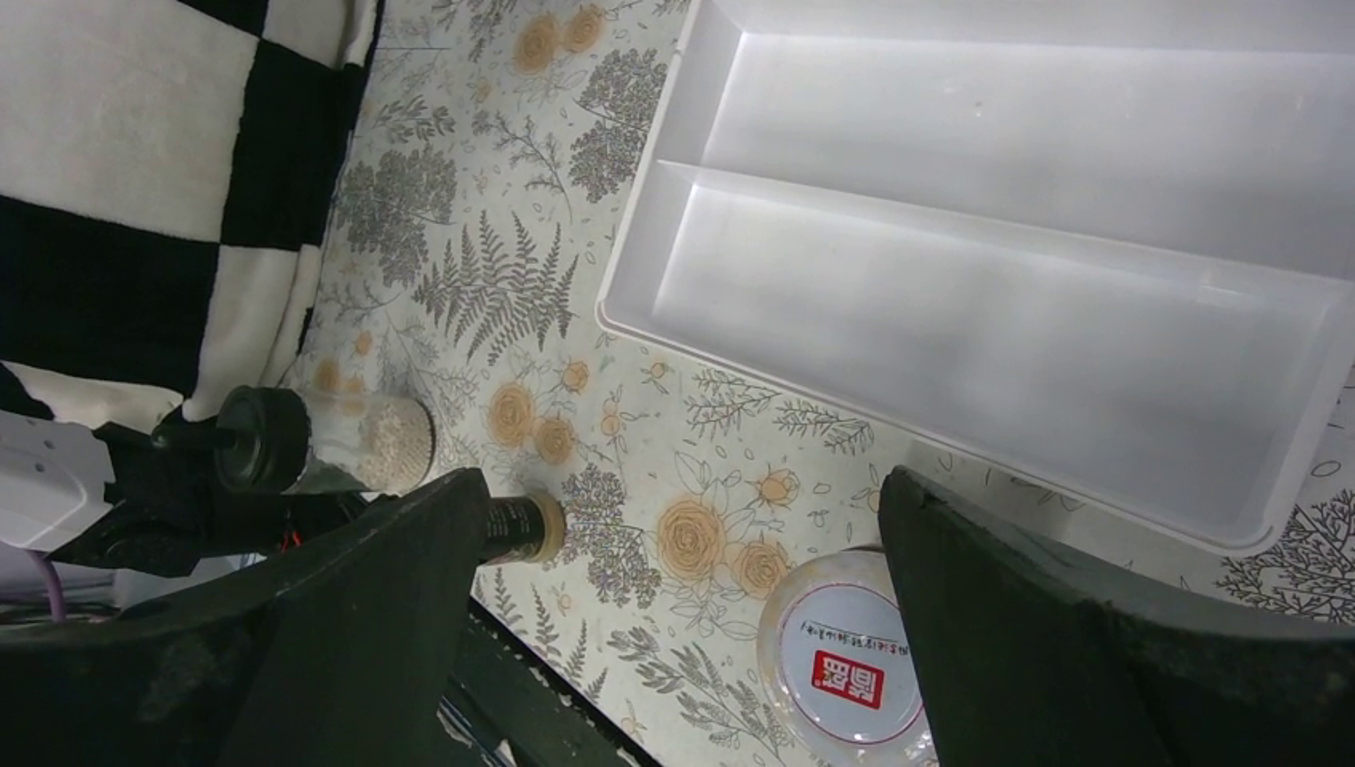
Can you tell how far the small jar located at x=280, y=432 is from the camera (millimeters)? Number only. 382
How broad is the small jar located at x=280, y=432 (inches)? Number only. 3.1
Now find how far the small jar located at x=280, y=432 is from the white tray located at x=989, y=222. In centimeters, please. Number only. 37.2
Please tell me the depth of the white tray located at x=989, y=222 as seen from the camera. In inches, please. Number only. 10.4
